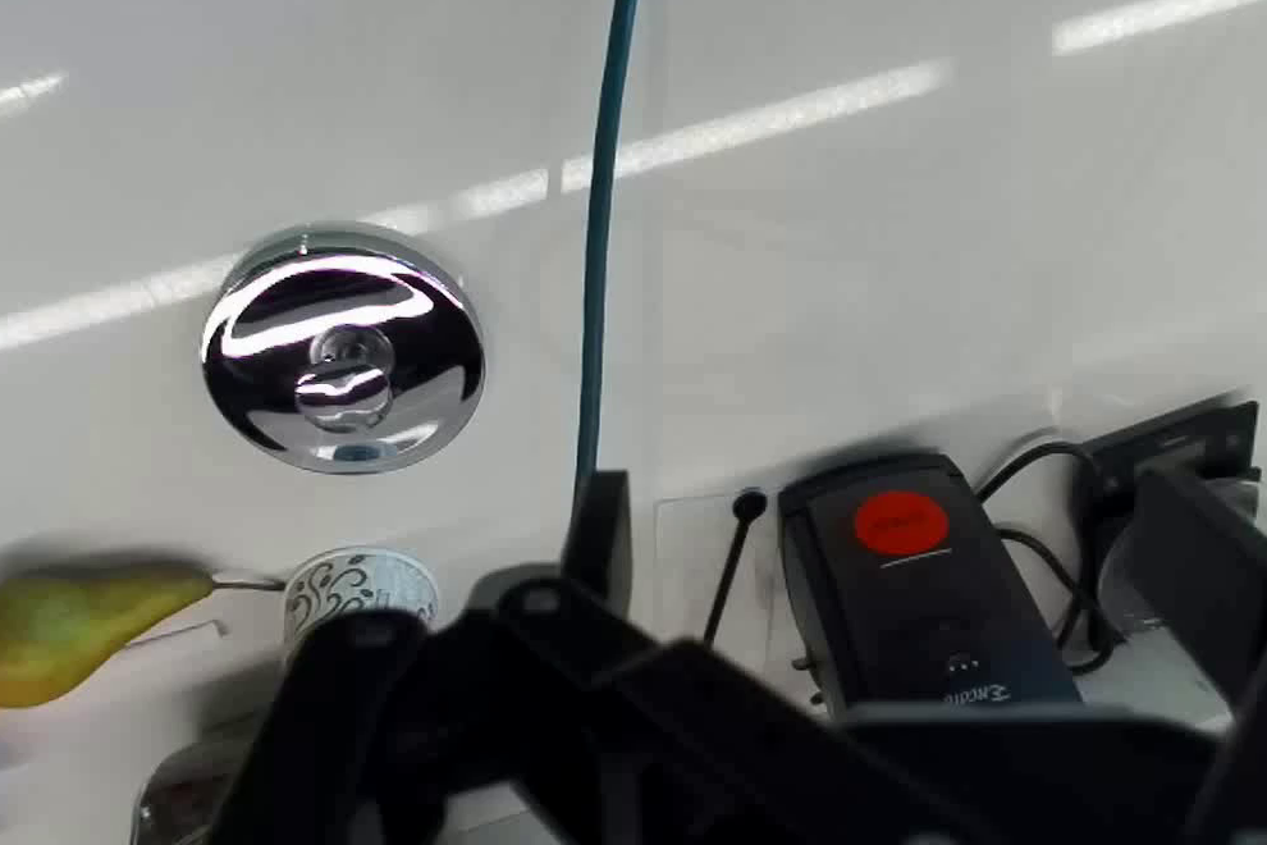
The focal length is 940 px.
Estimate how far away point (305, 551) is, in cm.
52.2
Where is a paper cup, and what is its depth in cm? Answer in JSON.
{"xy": [348, 580], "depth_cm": 50.9}
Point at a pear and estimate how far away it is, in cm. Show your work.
Location: (46, 625)
Endpoints: (46, 575), (104, 661)
Size in pixels = √((104 - 46)² + (661 - 575)²) = 104 px
Physical size ≈ 5.1 cm
Depth = focal length × physical size / size in pixels = 940 × 5.1 / 104 = 46.1 cm
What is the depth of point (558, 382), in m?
0.505
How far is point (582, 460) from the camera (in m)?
0.412
